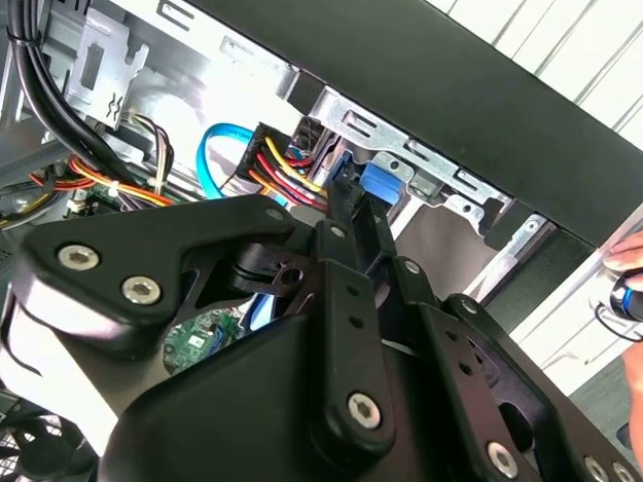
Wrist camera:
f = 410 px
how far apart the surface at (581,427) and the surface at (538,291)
86 millimetres

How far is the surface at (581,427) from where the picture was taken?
89 millimetres

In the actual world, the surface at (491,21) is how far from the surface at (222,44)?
223 millimetres

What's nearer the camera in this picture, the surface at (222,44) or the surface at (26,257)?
the surface at (26,257)

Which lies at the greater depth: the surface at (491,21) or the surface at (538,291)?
the surface at (491,21)

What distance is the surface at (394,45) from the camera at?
125 millimetres

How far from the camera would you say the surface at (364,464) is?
61 millimetres

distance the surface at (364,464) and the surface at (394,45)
115 millimetres

